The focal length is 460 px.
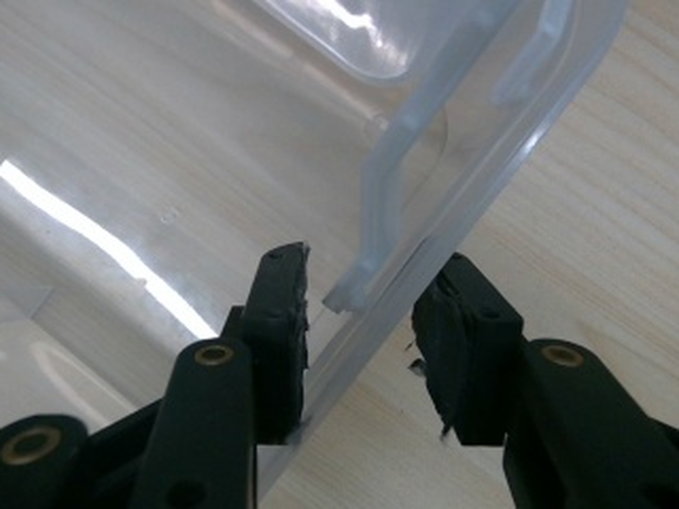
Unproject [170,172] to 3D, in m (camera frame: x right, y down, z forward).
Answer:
(-0.069, -0.033, 0.184)

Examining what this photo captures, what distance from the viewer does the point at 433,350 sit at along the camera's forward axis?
0.304ft

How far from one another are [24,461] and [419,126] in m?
0.17

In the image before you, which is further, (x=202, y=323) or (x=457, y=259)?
(x=202, y=323)

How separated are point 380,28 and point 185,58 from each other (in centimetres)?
8.1

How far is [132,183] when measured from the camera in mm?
184

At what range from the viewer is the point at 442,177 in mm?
188

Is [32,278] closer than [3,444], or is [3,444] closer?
[3,444]

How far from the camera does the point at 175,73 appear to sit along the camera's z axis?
18.6 centimetres

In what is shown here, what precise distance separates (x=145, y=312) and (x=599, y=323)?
181 millimetres

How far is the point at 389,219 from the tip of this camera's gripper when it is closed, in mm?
77

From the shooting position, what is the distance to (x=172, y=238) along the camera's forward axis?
0.600ft

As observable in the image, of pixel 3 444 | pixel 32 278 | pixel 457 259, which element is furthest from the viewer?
pixel 32 278

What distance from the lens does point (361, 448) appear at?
0.594 feet

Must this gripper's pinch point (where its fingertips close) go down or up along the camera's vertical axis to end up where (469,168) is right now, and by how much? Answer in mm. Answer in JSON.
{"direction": "up", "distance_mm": 41}

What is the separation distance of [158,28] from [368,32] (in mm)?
87

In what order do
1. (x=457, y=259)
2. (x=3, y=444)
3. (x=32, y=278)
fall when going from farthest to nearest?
(x=32, y=278), (x=457, y=259), (x=3, y=444)

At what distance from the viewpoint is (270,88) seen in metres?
0.19

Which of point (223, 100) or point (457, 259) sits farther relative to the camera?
point (223, 100)

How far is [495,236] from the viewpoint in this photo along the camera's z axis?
187mm

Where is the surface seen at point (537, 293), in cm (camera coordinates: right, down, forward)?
(7.9, 1.6, 18.6)

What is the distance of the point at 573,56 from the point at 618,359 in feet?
0.40

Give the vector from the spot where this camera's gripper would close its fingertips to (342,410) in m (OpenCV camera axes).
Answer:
(-0.003, 0.055, 0.069)

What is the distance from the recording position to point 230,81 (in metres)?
0.19

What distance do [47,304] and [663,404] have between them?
248 millimetres

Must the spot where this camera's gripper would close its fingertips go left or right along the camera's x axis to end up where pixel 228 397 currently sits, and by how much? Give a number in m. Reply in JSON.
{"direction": "left", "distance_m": 0.019}

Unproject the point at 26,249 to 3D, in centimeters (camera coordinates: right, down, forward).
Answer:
(-12.7, -0.2, 18.1)
